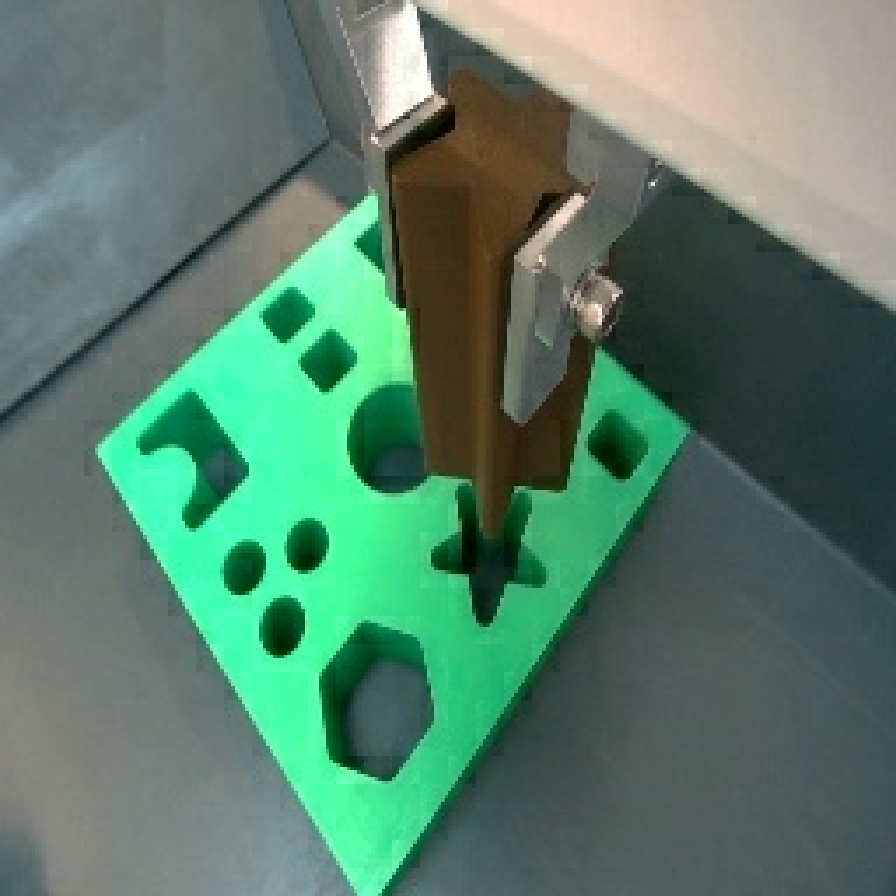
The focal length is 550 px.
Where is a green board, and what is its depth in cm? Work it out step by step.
Position in the image: (264, 481)
Opposite edges: (158, 390), (538, 664)
Size in the image = √((538 - 158)² + (664 - 390)²) = 468 px
True size ≈ 23.9 cm
Distance = focal length × true size / size in the image = 550 × 23.9 / 468 = 28.1 cm
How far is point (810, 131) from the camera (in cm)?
6.1
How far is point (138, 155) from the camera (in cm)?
40.0
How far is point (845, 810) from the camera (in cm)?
26.4
